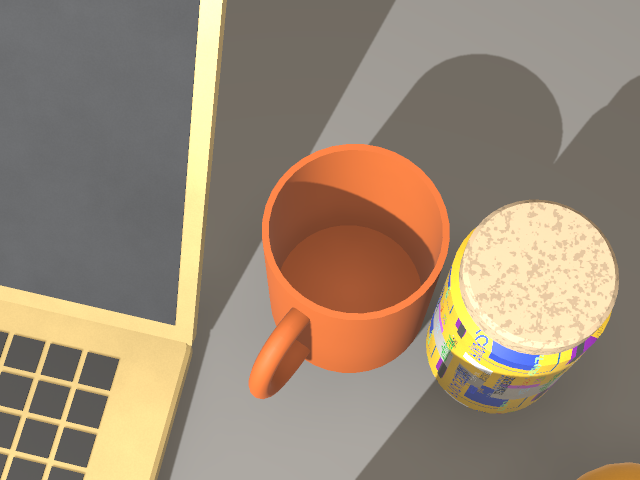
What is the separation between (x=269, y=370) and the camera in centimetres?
47.0

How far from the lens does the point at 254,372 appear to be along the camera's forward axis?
1.553 feet

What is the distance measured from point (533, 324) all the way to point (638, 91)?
232mm

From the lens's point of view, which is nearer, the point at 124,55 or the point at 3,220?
the point at 124,55

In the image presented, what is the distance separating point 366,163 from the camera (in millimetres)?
495

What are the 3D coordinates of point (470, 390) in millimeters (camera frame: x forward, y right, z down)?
(508, 70, 70)

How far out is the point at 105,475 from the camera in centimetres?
51.6

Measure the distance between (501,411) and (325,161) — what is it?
0.153 m

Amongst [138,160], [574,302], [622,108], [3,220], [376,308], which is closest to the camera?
[574,302]

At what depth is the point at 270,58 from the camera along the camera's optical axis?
60.9 centimetres

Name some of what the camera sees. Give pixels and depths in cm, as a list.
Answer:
- mug (348, 261): 56.4 cm

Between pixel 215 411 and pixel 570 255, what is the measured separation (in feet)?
0.662

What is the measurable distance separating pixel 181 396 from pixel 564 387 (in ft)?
0.629

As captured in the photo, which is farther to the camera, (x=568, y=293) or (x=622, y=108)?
(x=622, y=108)

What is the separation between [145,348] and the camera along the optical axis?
537 mm

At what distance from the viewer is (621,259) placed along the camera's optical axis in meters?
0.570

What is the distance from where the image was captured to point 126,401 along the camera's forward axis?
52.8cm

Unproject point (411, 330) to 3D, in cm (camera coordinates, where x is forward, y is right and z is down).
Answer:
(51.5, 4.3, 4.3)
